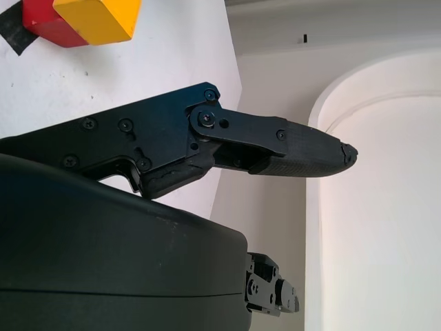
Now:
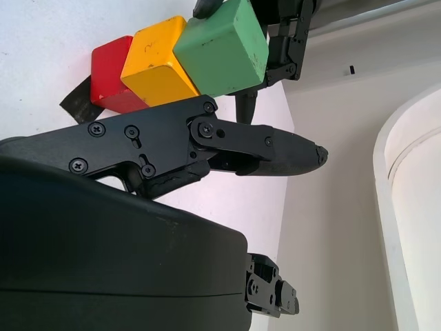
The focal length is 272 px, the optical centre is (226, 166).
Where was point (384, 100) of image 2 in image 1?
[328, 70]
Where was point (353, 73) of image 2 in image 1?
[305, 42]
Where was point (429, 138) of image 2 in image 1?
[359, 109]
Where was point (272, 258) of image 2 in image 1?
[209, 204]
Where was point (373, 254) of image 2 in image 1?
[299, 206]
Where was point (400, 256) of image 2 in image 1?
[317, 205]
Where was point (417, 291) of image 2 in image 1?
[327, 234]
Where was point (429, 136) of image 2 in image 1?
[359, 107]
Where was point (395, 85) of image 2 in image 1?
[339, 58]
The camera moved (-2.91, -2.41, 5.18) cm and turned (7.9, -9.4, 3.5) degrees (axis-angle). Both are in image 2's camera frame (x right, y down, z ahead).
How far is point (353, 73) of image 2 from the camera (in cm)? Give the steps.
Match in image 1: (305, 42)
Lens distortion: small
With the camera's turn undone = (305, 42) rotated by (-7.9, 9.4, -3.5) degrees = (344, 73)
Shift in x = 344 − 353 = -9 px, too small to triangulate
Depth by eye ≈ 138.7 cm
